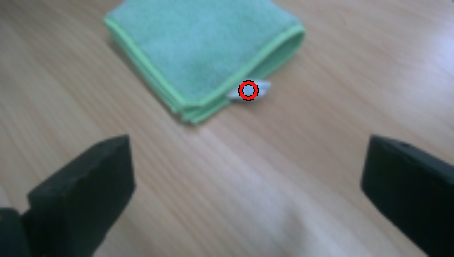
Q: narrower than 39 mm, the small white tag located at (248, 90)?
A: Yes.
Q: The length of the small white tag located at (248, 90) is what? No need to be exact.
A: 26 mm.
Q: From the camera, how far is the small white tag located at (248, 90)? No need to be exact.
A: 174 mm.
